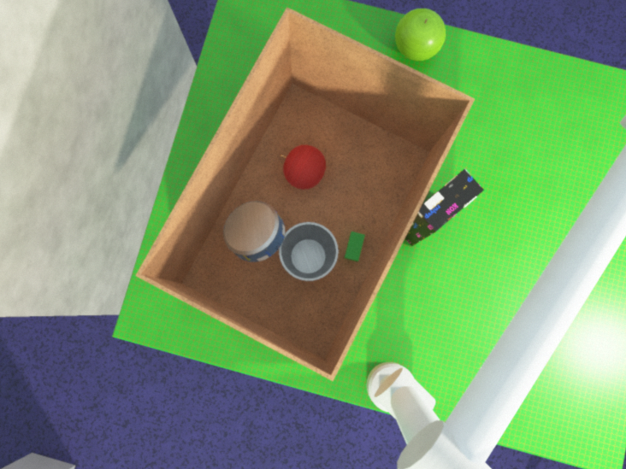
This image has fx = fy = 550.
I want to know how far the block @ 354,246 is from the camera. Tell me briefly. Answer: Close to 33.5 in.
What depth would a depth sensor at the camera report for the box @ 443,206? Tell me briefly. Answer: 28.1 in or so.
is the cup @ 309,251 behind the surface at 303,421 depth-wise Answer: No.
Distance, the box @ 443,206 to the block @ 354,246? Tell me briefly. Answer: I'd say 7.1 in.
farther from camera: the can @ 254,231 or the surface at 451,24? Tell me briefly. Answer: Looks like the surface at 451,24.
